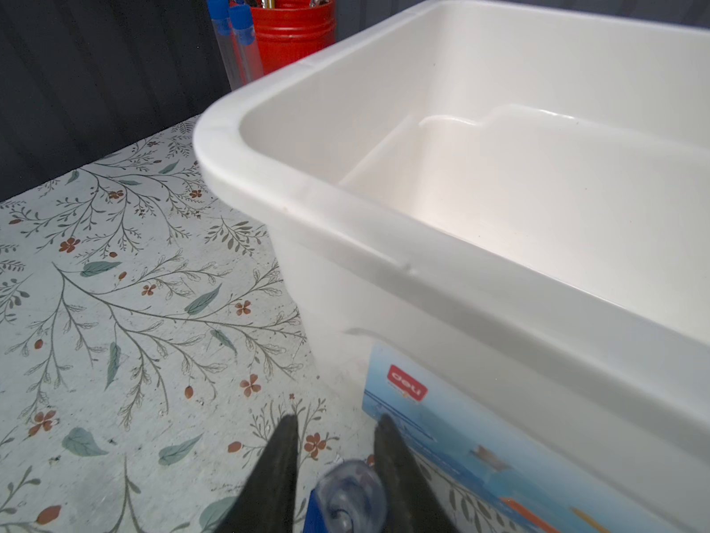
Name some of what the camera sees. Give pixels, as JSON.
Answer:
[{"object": "slim cylinder", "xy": [350, 494]}]

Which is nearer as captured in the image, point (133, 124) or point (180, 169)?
point (180, 169)

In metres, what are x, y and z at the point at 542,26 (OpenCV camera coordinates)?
(0.120, -0.145, 0.197)

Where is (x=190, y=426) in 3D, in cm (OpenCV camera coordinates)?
(-10.8, 9.7, 19.0)

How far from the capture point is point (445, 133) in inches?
10.24

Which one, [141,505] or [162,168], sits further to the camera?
[162,168]

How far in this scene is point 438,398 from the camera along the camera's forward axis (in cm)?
11.1

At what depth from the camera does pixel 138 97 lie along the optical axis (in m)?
0.409

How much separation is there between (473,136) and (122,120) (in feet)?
1.532

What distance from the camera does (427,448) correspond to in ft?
0.516

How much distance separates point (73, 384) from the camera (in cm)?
19.9

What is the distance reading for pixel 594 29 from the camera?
187mm

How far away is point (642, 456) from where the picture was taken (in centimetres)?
6.8

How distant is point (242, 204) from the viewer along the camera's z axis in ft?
0.234

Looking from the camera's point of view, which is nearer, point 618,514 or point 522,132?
point 618,514

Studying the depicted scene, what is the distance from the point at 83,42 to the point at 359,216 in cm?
49.5

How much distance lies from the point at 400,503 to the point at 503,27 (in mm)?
260
